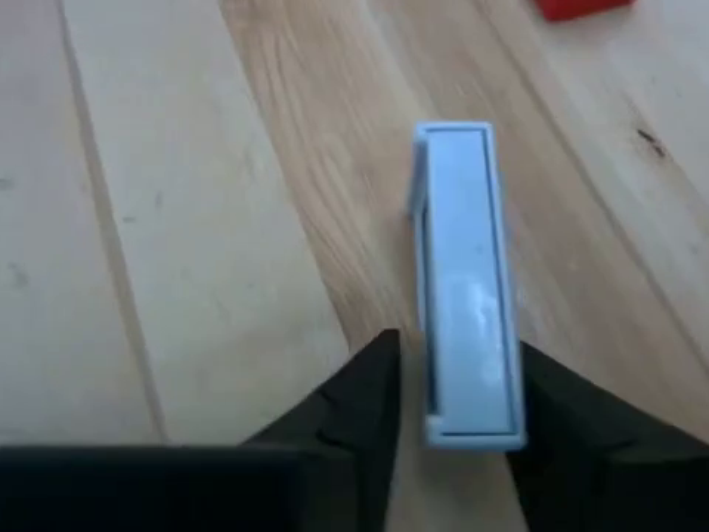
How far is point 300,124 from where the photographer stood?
0.137 meters

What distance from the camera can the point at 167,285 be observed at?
122 mm

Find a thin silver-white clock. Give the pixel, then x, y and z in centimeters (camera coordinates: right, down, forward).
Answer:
(457, 281), at (1.8, 0.3, 8.1)

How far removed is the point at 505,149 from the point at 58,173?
12.0cm

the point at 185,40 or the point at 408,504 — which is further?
the point at 185,40

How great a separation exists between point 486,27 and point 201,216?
10.4 cm

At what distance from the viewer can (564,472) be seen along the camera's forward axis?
0.215ft

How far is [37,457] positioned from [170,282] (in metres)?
0.087

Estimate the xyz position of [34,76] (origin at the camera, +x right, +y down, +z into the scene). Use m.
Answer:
(-0.091, -0.054, 0.147)

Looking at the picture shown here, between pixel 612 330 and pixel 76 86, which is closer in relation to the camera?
pixel 612 330

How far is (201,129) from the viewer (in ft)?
0.452

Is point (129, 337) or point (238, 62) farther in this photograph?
point (238, 62)

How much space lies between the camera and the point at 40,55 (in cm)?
14.9

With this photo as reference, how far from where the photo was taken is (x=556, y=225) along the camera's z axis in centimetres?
12.3

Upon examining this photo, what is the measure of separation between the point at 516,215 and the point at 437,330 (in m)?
0.060

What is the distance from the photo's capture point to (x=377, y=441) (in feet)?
0.227

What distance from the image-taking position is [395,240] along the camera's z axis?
12.3 centimetres

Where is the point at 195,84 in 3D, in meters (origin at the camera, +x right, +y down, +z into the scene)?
(-0.045, -0.052, 0.143)
